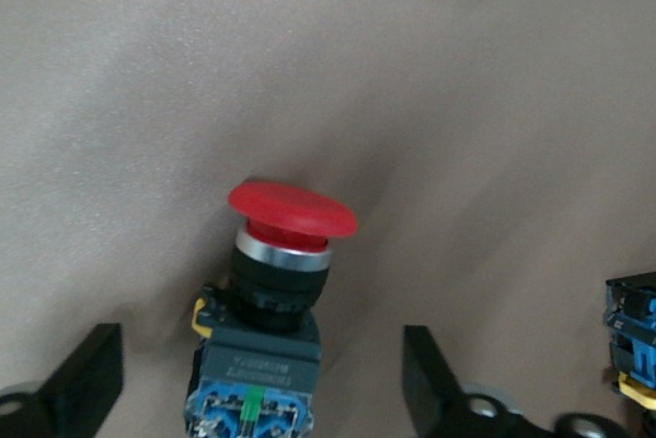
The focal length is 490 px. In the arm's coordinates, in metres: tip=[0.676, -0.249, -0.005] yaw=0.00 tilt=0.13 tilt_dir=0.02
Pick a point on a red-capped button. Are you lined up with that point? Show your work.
Red-capped button: at (288, 216)
Spot straight below the gripper: (263, 337)
Gap right in the image ≈ 0.006 m
Gap up in the image ≈ 0.047 m
Image right, in the arm's axes = (cos(yaw), sin(yaw)) = (cos(0.00), sin(0.00)) = (1.000, 0.000)
Image up, in the arm's axes = (-sin(yaw), cos(yaw)) = (0.000, 1.000)
Move = gap right × image right + gap up × image up = 0.006 × (1.000, 0.000) + 0.047 × (0.000, 1.000) = (0.006, 0.047) m
Target = tip + move = (0.676, -0.249) + (0.006, 0.047) = (0.682, -0.202) m
Distance to move = √(0.006² + 0.047²) = 0.047 m
Lined up (within 0.02 m)? 0.047 ≥ 0.02, so no
